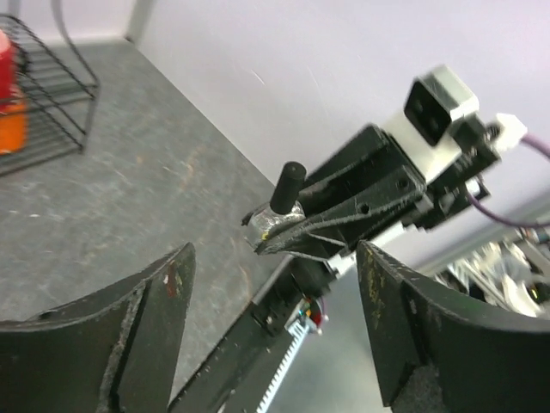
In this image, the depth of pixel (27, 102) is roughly 24.4 inches.
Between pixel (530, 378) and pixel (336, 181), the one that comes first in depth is pixel (530, 378).
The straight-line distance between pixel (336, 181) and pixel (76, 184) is 20.5 inches.
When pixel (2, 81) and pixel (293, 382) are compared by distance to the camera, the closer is pixel (2, 81).
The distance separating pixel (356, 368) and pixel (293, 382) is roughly 6.7 inches.
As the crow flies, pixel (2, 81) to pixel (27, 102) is 9.9 inches.
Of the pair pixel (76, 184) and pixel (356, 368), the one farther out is pixel (356, 368).
